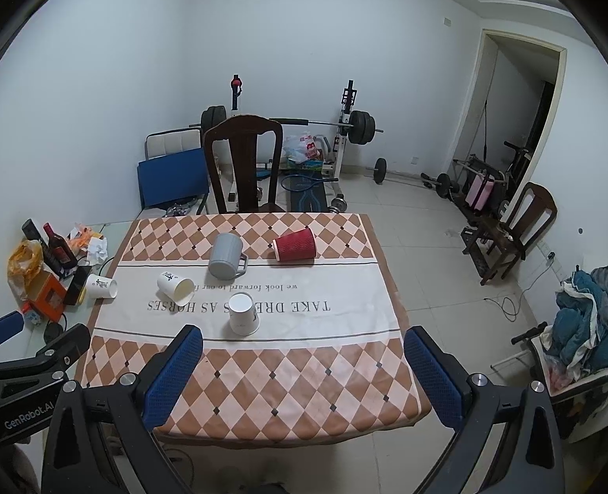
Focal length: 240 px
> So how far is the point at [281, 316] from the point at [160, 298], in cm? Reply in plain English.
About 33.0 cm apart.
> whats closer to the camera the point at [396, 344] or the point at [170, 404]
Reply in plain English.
The point at [170, 404] is closest.
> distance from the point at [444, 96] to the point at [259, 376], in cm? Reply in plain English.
Approximately 297.9 cm.
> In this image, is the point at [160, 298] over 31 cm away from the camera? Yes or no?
Yes
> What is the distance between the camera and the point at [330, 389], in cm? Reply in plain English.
About 43.8 cm.
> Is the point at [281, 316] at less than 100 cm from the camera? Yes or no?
Yes
